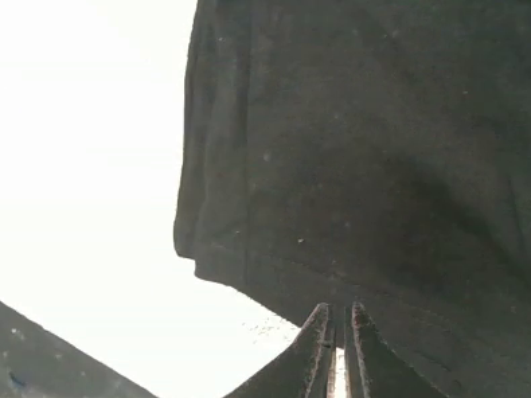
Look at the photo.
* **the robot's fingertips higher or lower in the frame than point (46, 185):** lower
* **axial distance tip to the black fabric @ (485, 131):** 5.0 cm
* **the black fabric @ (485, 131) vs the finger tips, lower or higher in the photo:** higher
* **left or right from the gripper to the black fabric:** right
